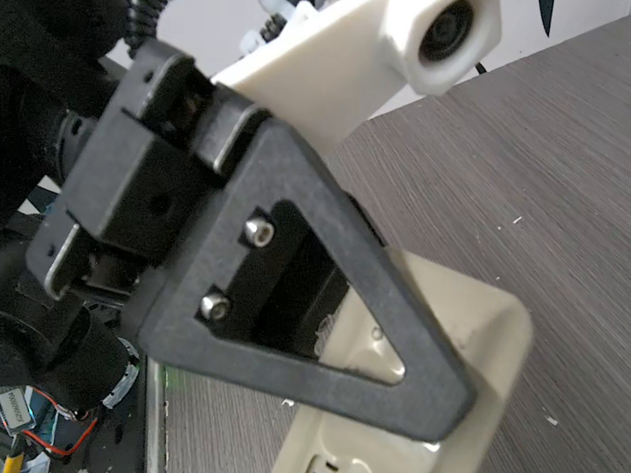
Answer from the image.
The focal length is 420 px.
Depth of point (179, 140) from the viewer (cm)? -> Roughly 11.2 cm
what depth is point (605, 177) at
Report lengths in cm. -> Roughly 37.8 cm
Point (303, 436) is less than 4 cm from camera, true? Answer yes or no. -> No
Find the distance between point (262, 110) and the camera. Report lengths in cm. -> Roughly 10.8 cm
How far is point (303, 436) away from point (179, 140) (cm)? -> Roughly 7.8 cm
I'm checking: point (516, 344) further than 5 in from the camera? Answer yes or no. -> No
